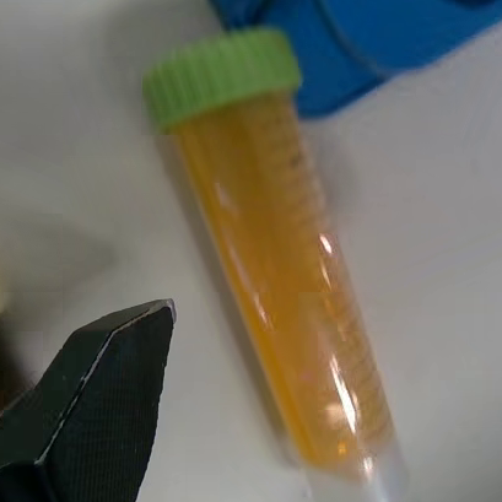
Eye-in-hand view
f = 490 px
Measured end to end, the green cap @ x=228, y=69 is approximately 3 cm.
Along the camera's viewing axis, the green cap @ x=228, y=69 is 9 cm out.
